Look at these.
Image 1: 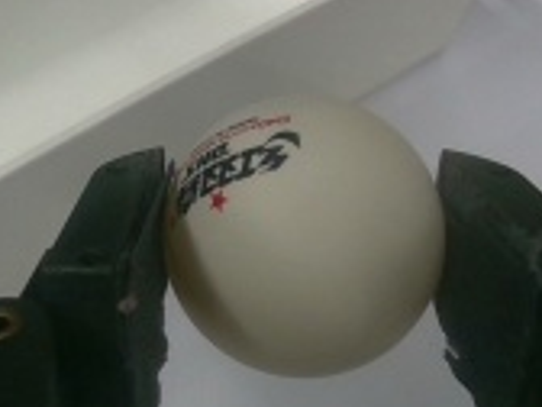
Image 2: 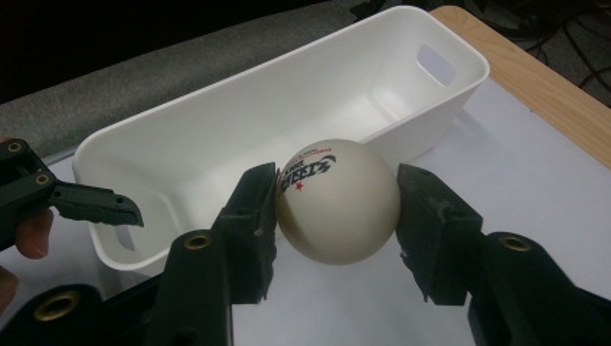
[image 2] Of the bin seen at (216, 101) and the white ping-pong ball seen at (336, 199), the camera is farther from the bin.
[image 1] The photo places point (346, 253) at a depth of 77 millimeters.
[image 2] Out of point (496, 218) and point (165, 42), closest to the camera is point (496, 218).
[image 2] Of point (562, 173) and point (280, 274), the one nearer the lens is point (280, 274).
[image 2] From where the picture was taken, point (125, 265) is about 155 millimeters away.
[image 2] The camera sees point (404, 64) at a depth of 292 millimeters.
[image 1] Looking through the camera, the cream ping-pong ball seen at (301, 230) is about 76 millimeters away.
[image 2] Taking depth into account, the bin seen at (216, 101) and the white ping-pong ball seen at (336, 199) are 176 millimeters apart.
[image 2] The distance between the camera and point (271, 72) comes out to 232 millimeters.
